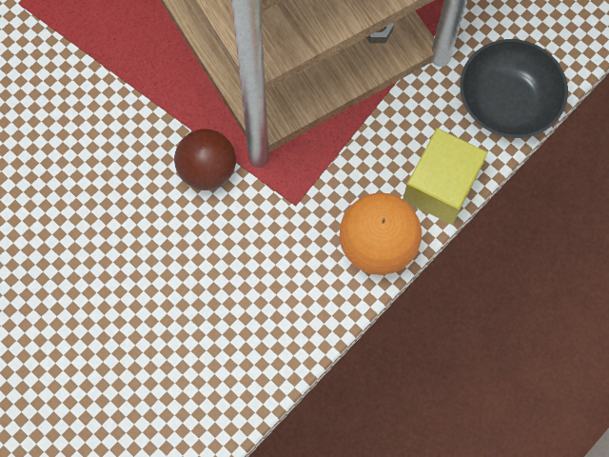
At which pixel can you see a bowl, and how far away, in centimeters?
(514, 88), 110.1 centimeters

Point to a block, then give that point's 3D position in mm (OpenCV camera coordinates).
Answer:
(444, 175), at (126, -48, 1026)

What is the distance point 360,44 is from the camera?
1097mm

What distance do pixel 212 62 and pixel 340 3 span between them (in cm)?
18.0

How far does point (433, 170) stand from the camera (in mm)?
1027

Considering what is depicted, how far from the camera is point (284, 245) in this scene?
3.462ft

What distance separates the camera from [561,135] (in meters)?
1.902

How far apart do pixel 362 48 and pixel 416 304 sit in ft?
2.570

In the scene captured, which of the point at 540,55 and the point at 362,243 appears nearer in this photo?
the point at 362,243

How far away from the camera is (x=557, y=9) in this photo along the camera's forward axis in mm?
1132

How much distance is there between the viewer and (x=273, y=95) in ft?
3.544

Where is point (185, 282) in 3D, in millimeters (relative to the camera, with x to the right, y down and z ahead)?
(-109, 49, 1044)

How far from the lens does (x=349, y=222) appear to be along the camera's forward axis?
1003 mm

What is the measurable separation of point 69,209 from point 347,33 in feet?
1.035

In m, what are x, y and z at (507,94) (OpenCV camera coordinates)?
(0.196, -0.129, 1.099)

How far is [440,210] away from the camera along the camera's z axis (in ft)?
3.424

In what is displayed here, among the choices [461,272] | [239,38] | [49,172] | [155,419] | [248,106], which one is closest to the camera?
[239,38]

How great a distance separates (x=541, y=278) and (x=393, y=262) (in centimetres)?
88.3

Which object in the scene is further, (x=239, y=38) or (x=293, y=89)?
(x=293, y=89)
